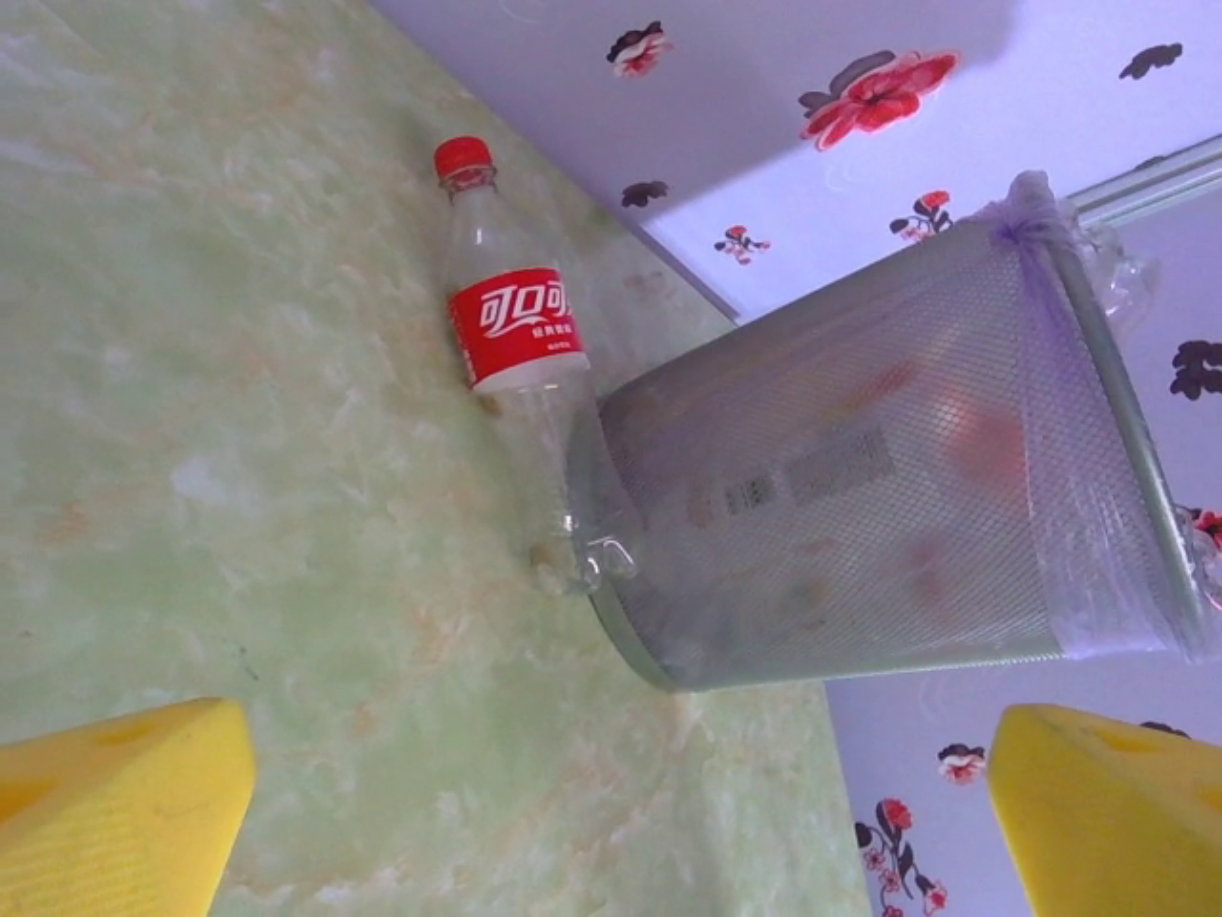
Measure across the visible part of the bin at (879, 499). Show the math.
Actual size ≈ 28.1 cm
Edges: (592, 599), (1137, 405)
Size in the image = √((1137 - 592)² + (599 - 405)²) = 578 px
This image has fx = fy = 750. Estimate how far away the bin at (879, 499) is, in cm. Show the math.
Depth = focal length · actual size / size in the image = 750 · 28.1 / 578 = 36.5 cm
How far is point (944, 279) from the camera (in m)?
0.339
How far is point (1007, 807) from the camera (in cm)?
9.5
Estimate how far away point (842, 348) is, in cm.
36.4
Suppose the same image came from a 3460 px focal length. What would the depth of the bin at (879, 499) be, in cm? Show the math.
Depth = focal length · actual size / size in the image = 3460 · 28.1 / 578 = 168.2 cm
